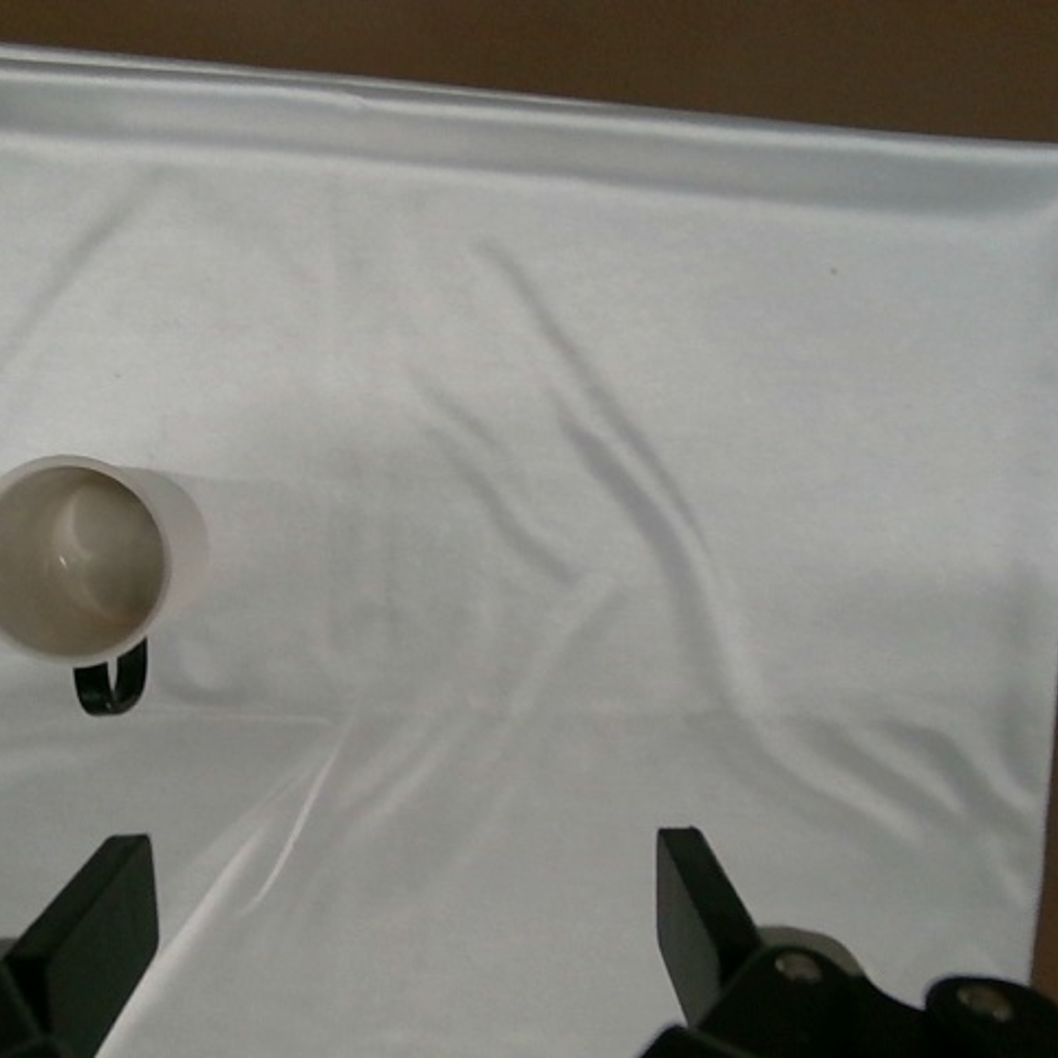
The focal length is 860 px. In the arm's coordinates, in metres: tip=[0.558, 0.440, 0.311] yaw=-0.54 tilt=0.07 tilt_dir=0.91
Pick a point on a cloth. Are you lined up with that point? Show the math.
Cloth: pixel (624, 450)
Spot straight below the gripper: (436, 615)
Offset right in the image ~ 0.107 m
Offset up in the image ~ 0.091 m
Image right, in the arm's axes = (cos(yaw), sin(yaw)) = (cos(-0.54), sin(-0.54)) = (0.858, -0.514)
Image up, in the arm's axes = (-sin(yaw), cos(yaw)) = (0.514, 0.858)
Move = offset right * image right + offset up * image up = 0.107 * (0.858, -0.514) + 0.091 * (0.514, 0.858) = (0.139, 0.023) m
New position = tip + move = (0.558, 0.440) + (0.139, 0.023) = (0.697, 0.463) m
Distance to move = sqrt(0.139**2 + 0.023**2) = 0.141 m
Lined up (within 0.02 m)? 0.141 >= 0.02, so no
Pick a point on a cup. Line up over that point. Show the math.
Cup: pixel (91, 549)
Spot straight below the gripper: (436, 615)
Offset right in the image ~ -0.187 m
Offset up in the image ~ 0.040 m
Image right, in the arm's axes = (cos(yaw), sin(yaw)) = (cos(-0.54), sin(-0.54)) = (0.858, -0.514)
Image up, in the arm's axes = (-sin(yaw), cos(yaw)) = (0.514, 0.858)
Move = offset right * image right + offset up * image up = -0.187 * (0.858, -0.514) + 0.040 * (0.514, 0.858) = (-0.140, 0.130) m
New position = tip + move = (0.558, 0.440) + (-0.140, 0.130) = (0.418, 0.570) m
Distance to move = sqrt((-0.140)**2 + 0.130**2) = 0.191 m
Lined up already (within 0.02 m)? 0.191 >= 0.02, so no
